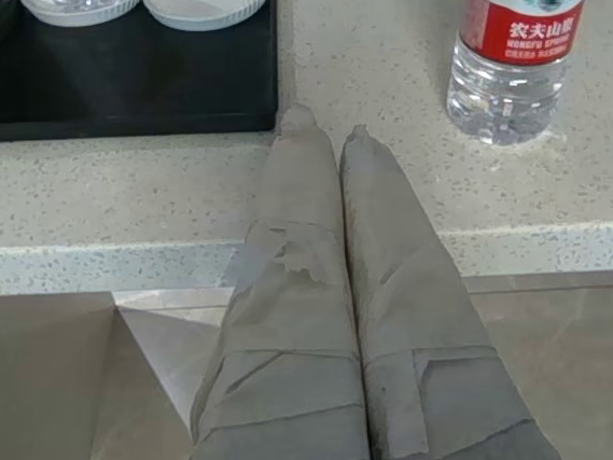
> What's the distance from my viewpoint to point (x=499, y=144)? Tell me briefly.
Looking through the camera, point (x=499, y=144) is about 15.3in away.
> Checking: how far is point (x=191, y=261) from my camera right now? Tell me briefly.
The range from the camera to point (x=191, y=261) is 13.3in.
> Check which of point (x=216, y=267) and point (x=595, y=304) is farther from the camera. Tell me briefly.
For point (x=216, y=267) versus point (x=595, y=304), the deeper object is point (x=595, y=304).
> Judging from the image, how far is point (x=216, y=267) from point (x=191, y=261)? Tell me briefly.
A string stretched from point (x=216, y=267) to point (x=191, y=261) would measure 0.5in.
